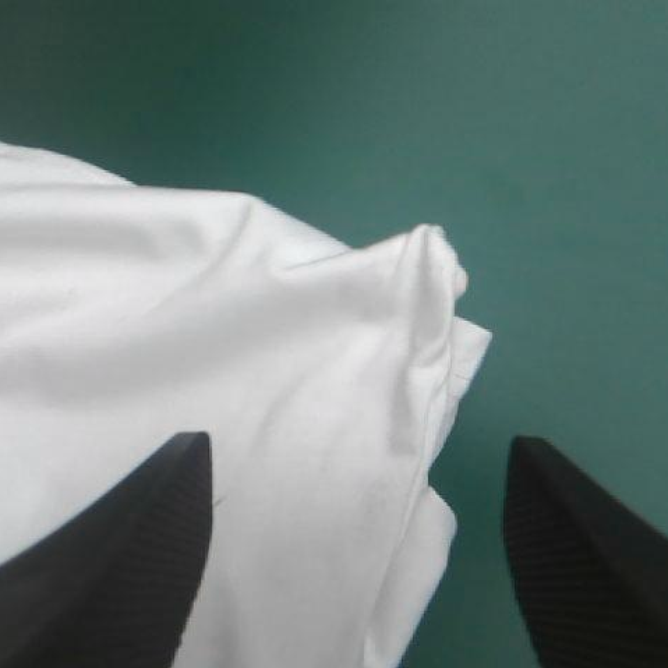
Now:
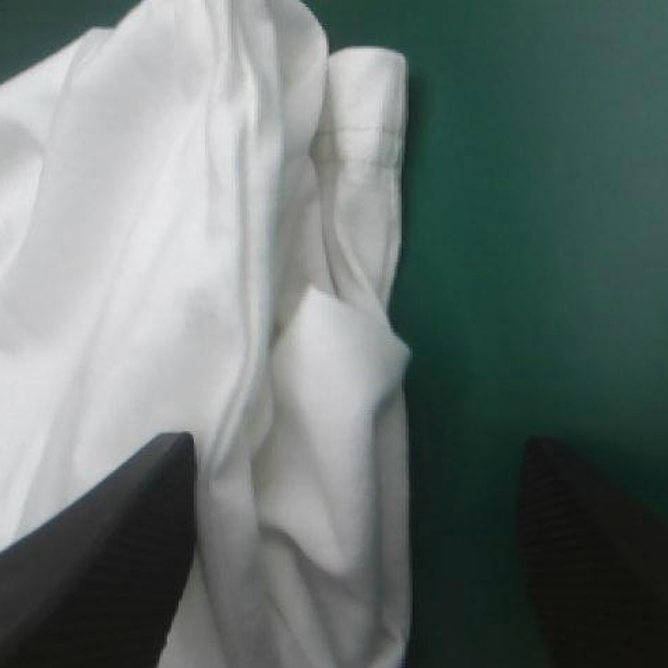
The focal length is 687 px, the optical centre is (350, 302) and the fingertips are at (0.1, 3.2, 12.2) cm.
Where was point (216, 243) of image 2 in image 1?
[401, 456]
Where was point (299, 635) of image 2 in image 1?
out of view
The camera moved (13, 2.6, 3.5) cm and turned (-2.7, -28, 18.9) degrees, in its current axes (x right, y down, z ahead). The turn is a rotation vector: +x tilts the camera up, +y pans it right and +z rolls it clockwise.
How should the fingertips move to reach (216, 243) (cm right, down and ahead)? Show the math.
Same point in image 1: (401, 456)
Lens distortion: small
Corrected for the turn = (401, 456) rotated by (2.7, 28, -18.9) degrees = (830, 357)
Parallax in x = 830 - 216 = 614 px
Pixels from centre = 830 - 350 = 480 px
Depth = (focal length * move right - pixels from centre * move ahead) / parallax = (687 * 13 - 480 * 3.5) / 614 = (8931 - 1680) / 614 = 7251 / 614 = 11.8 cm
Right of the camera = (x - centre x) * depth / focal length = (216 - 350) * 11.8 / 687 = -2.3 cm
Down from the camera = (y - centre y) * depth / focal length = (243 - 302) * 11.8 / 687 = -1.0 cm
From the fingertips = (right, down, depth) - fingertips = (-2.3, -1.0, 11.8) - (0.1, 3.2, 12.2) = (-2.4, -4.2, -0.4) cm
Between the fingers? no
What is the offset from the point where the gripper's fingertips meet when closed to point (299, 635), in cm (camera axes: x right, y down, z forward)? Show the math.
Same point in image 1: out of view, so can't triangulate
Depth by eye: about 12.6 cm
Right of the camera = (x - centre x) * depth / focal length = (299 - 350) * 12.6 / 687 = -0.9 cm
Down from the camera = (y - centre y) * depth / focal length = (635 - 302) * 12.6 / 687 = 6.1 cm
From the fingertips = (right, down, depth) - fingertips = (-0.9, 6.1, 12.6) - (0.1, 3.2, 12.2) = (-1.0, 2.9, 0.4) cm
Between the fingers? no
